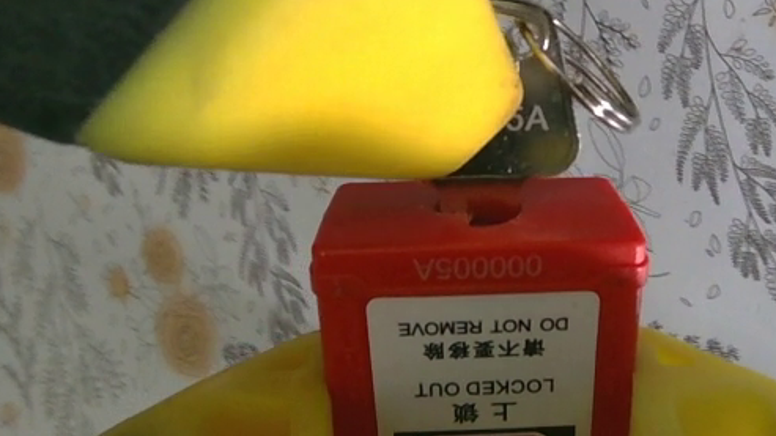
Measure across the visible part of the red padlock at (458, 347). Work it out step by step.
Actual span: about 3.6 cm
Endpoints: (325, 347), (635, 347)
Span in the image = 635 - 325 = 310 px
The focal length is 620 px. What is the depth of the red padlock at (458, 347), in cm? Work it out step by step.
Distance = focal length * actual span / span in the image = 620 * 3.6 / 310 = 7.2 cm
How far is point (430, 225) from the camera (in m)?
0.071
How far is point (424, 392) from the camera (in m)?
0.071
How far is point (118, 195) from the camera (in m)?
0.321
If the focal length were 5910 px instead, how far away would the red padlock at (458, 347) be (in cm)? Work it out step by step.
Distance = focal length * actual span / span in the image = 5910 * 3.6 / 310 = 68.6 cm
